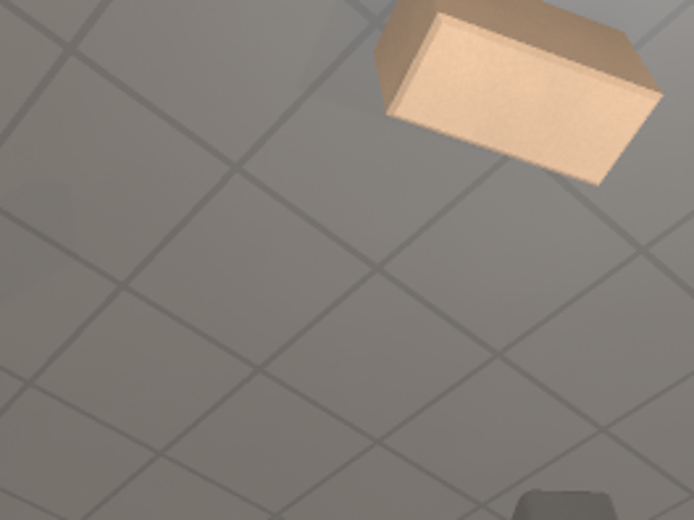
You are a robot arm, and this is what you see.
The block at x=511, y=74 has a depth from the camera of one hundred eighty-one millimetres.
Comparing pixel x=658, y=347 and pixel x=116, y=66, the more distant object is pixel x=658, y=347.
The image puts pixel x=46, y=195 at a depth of two hundred twenty-one millimetres.
